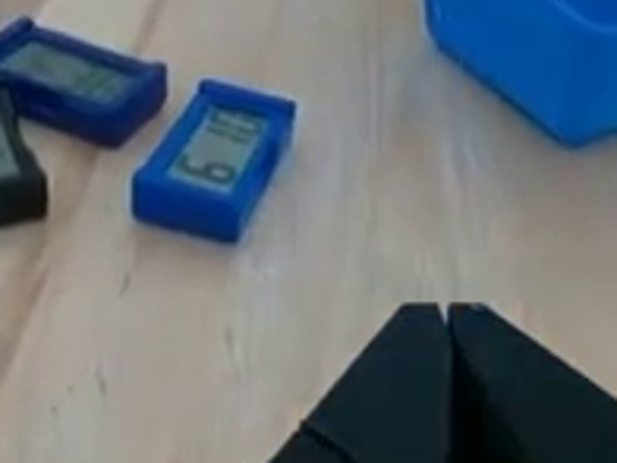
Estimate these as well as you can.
> Of the two, the spot at pixel (461, 395) and the spot at pixel (118, 200), which is closest to the camera?
1) the spot at pixel (461, 395) 2) the spot at pixel (118, 200)
1)
> What depth would a depth sensor at the camera report for the spot at pixel (398, 42)?
1) 4018 mm 2) 1888 mm 3) 417 mm 4) 887 mm
3)
> Distance from the spot at pixel (51, 288) to the spot at pixel (118, 200)?
1) 146 mm 2) 64 mm 3) 43 mm 4) 97 mm
3)
> Looking at this photo, is the spot at pixel (328, 83) or the spot at pixel (39, 407) farther from where the picture was taken?
1) the spot at pixel (39, 407) 2) the spot at pixel (328, 83)
2)
> how far is the spot at pixel (461, 395) from the spot at pixel (39, 407) in real life
1) 92 mm 2) 134 mm 3) 193 mm 4) 280 mm
3)
> How much distance separates the camera from the spot at pixel (70, 370)?
1) 270 mm 2) 161 mm
1)
